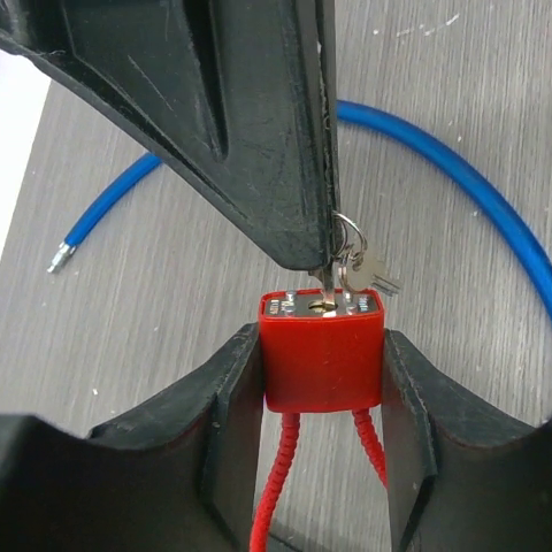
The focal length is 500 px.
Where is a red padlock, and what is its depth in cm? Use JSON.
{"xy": [321, 339], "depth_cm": 12.9}
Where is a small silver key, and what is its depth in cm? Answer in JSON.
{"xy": [365, 269], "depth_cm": 13.6}
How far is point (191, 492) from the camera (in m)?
0.068
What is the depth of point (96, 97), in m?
0.110
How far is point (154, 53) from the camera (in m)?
0.109
